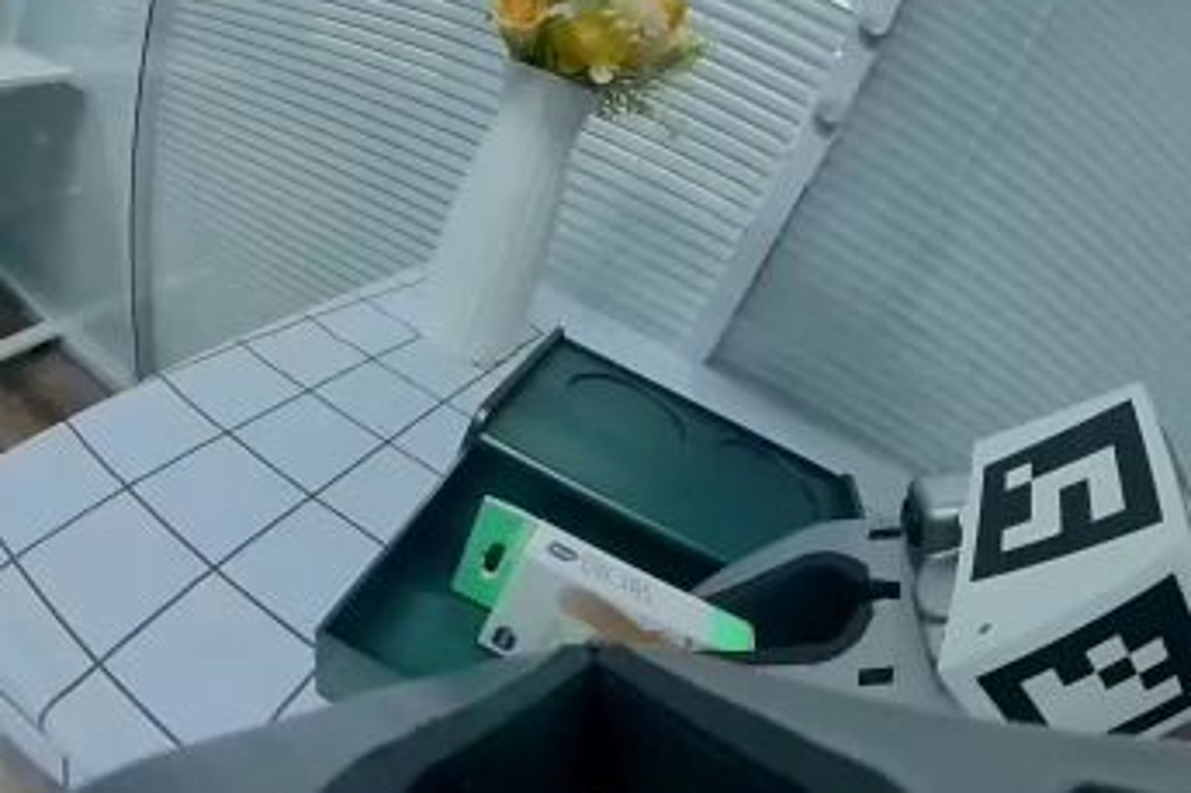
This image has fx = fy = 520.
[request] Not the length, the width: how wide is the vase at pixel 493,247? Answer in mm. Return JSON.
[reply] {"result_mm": 78}
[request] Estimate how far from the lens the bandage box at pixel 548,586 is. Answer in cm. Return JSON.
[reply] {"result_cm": 19.7}
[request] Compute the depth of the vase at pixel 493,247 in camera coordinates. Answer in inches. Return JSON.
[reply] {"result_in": 15.4}
